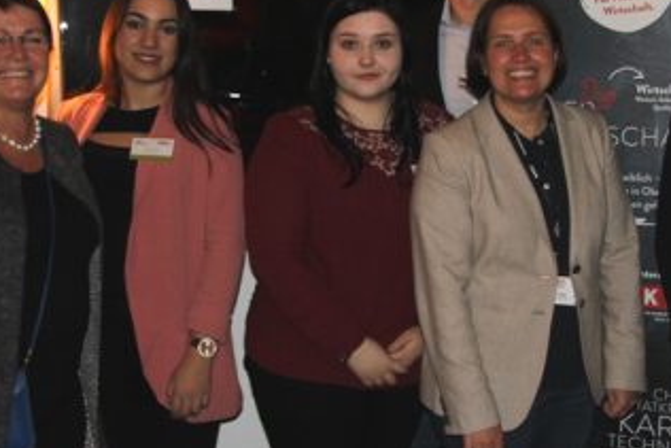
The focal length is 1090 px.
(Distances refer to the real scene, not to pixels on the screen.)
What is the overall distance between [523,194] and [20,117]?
1.03 meters

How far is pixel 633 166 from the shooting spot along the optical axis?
264cm

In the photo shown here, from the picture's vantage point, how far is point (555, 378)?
231 cm

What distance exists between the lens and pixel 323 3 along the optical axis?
334 cm

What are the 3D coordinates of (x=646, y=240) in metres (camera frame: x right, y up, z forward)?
(0.77, -0.04, 2.64)

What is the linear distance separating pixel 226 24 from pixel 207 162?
0.87 metres

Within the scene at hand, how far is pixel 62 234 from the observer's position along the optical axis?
222 cm

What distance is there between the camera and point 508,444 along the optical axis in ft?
7.49

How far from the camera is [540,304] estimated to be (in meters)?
2.24

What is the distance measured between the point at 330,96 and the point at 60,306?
73 cm

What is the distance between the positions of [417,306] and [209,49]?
129cm

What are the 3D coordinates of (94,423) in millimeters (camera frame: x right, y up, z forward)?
(-522, -435, 2405)

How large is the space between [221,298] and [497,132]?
747mm

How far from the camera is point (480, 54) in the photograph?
237cm

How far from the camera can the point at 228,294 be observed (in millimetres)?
2549

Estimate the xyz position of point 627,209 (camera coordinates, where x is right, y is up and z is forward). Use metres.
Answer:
(0.66, 0.03, 2.42)

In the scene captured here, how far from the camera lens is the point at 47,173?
2.23 metres

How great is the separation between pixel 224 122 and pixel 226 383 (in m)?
0.62

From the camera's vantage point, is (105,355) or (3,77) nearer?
(3,77)

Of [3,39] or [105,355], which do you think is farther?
[105,355]
